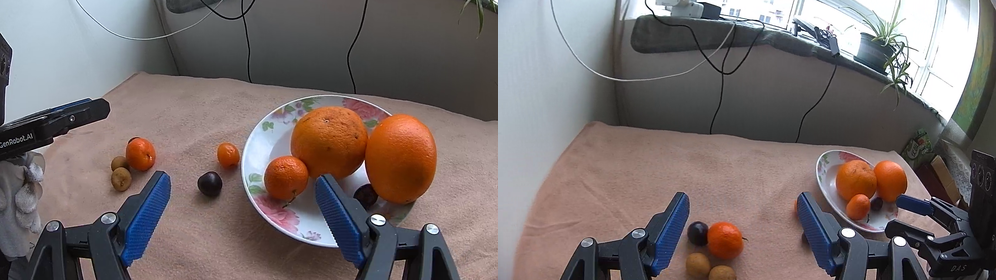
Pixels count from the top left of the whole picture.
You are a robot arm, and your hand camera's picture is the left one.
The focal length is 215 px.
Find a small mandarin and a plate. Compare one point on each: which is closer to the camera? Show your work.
Small mandarin: at (285, 177), depth ≈ 15.5 cm
Plate: at (260, 142), depth ≈ 22.0 cm
Comparison: 15.5 < 22.0
Answer: small mandarin
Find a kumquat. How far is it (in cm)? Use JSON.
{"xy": [228, 155], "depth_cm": 22.5}
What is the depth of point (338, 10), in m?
0.336
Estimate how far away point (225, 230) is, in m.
0.177
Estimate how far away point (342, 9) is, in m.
0.330
